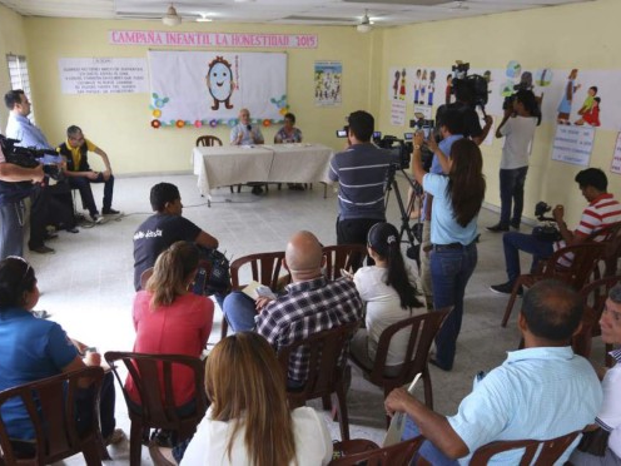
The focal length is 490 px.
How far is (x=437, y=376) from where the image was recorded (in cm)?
276

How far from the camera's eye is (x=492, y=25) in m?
5.87

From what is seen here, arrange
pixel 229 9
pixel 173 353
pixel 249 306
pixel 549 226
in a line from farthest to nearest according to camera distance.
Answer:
pixel 229 9 → pixel 549 226 → pixel 249 306 → pixel 173 353

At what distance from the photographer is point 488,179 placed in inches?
247

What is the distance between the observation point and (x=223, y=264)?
302 centimetres

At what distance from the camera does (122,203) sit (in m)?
6.26

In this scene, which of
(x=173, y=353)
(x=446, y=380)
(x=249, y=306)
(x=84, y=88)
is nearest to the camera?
(x=173, y=353)

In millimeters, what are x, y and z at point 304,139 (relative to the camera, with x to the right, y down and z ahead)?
(-95, -1609, 8455)

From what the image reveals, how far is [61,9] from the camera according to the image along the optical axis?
19.3ft

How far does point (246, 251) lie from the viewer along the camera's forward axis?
4645mm

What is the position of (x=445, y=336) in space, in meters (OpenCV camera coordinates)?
(0.75, 0.58, 2.73)

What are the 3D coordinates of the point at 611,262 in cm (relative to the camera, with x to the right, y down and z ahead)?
(208, 20, 336)

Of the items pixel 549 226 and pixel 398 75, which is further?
pixel 398 75

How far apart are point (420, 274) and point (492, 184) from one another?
302cm

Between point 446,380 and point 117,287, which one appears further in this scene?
point 117,287

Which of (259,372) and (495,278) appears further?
(495,278)

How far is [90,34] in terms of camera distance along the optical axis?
22.8 ft

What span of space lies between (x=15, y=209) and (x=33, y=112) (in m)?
4.17

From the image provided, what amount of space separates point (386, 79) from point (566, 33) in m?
3.74

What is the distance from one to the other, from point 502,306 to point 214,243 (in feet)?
7.13

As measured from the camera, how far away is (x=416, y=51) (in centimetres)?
745

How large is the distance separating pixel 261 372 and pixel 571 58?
5.11m

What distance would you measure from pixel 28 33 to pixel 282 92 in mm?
3659
